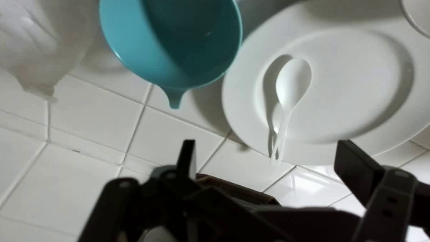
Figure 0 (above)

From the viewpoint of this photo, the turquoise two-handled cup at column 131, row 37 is twenty centimetres away.
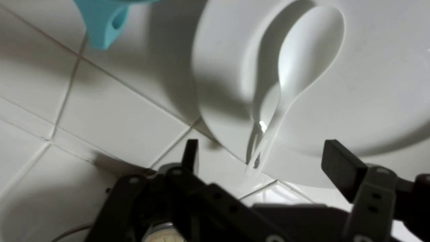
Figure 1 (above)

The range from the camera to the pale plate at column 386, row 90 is sixteen centimetres.
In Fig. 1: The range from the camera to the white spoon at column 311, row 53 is fifteen centimetres.
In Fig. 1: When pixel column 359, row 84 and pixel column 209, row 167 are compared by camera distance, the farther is pixel column 209, row 167.
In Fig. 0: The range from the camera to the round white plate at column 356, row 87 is twenty-five centimetres.
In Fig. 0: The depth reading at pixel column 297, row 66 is twenty-four centimetres.
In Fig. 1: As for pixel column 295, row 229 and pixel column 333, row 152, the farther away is pixel column 333, row 152.
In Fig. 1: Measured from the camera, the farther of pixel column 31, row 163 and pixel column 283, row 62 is pixel column 31, row 163.
